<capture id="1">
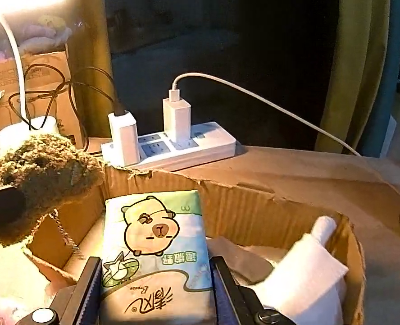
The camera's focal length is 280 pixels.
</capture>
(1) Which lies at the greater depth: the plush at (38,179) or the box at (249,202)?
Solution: I'd go with the box.
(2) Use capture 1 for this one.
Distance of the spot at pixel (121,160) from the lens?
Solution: About 34.4 cm from the camera.
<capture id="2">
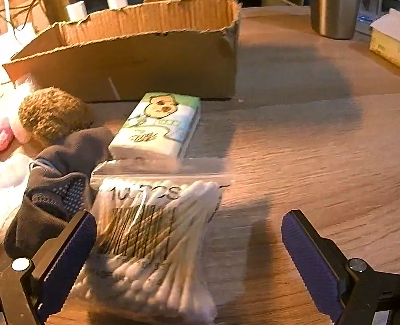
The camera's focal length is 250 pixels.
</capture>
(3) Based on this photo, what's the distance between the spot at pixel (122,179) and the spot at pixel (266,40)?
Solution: My estimate is 28.2 cm.
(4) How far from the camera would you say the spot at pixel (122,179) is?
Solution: Roughly 13.6 cm from the viewpoint.
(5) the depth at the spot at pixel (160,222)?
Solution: Close to 11.2 cm.
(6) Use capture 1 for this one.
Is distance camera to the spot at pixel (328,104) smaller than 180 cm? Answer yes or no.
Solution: yes
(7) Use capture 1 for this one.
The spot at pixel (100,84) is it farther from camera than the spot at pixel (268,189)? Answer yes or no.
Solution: yes
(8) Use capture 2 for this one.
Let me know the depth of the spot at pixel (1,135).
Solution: Roughly 19.2 cm.
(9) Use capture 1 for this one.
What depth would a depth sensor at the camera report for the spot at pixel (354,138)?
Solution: 86.6 cm or so.
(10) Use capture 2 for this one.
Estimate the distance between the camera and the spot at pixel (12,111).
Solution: Approximately 18.9 cm.
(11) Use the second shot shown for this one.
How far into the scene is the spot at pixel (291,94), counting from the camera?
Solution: Roughly 21.6 cm from the viewpoint.
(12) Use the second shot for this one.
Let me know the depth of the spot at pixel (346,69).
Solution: Roughly 24.2 cm from the viewpoint.
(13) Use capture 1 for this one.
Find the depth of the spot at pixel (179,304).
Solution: The spot at pixel (179,304) sits about 9.3 cm away.
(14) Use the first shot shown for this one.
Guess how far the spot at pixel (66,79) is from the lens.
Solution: The depth is 35.1 cm.
